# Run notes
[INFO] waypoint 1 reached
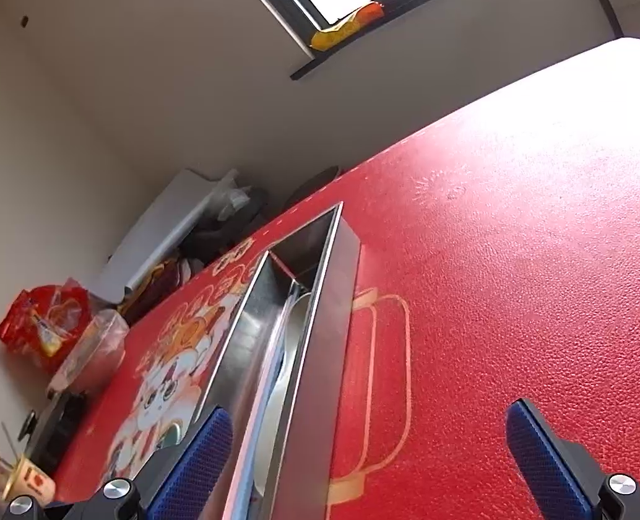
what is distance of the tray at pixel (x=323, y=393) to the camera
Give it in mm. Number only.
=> 196
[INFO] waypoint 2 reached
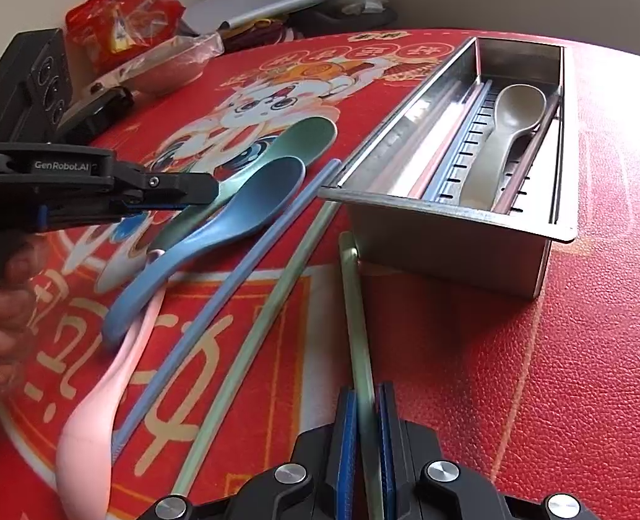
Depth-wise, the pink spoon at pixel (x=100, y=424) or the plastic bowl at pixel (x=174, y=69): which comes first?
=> pink spoon
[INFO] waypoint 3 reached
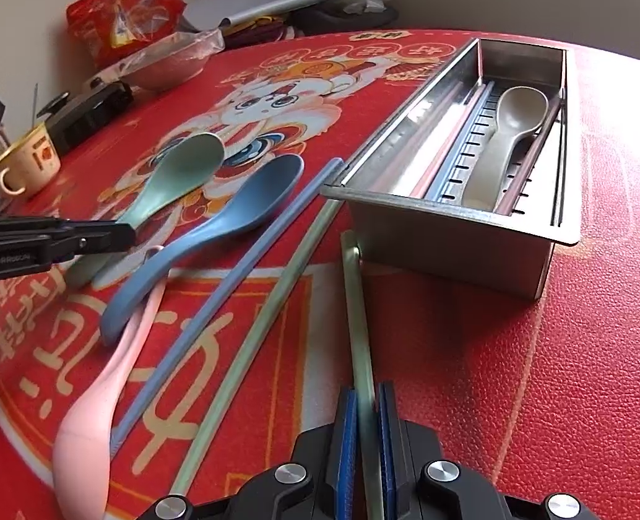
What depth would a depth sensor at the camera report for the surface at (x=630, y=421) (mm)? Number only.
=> 89
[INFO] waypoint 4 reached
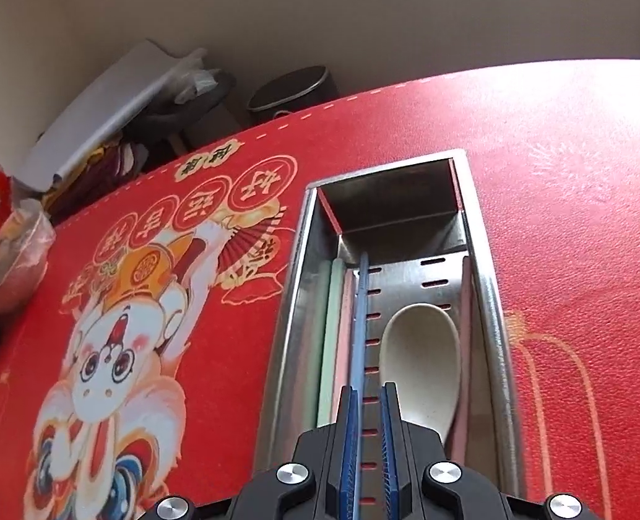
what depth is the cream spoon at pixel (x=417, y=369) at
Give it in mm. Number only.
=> 154
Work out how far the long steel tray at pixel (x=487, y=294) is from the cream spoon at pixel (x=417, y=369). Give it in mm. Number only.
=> 44
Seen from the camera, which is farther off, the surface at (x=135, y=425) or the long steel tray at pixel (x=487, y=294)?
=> surface at (x=135, y=425)
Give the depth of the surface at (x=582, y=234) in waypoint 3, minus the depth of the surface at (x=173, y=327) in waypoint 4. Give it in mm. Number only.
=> -111
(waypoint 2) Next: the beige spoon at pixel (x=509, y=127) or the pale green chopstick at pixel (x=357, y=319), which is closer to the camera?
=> pale green chopstick
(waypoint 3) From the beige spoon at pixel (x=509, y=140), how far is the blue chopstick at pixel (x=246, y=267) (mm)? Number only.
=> 158
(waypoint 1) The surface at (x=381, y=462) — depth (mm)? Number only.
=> 158
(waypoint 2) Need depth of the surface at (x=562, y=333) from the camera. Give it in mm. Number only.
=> 120
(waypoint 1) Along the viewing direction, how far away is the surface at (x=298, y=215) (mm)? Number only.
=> 554
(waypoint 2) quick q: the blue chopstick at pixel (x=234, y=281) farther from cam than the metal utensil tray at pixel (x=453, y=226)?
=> yes
